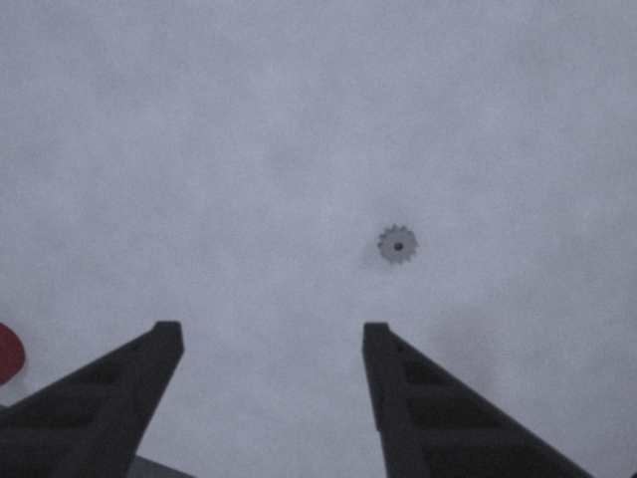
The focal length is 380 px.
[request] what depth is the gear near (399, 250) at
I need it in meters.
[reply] 0.405 metres
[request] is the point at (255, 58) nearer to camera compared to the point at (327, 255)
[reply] Yes
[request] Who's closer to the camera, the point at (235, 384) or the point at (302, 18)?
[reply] The point at (302, 18)
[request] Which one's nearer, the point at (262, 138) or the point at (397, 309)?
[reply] The point at (262, 138)
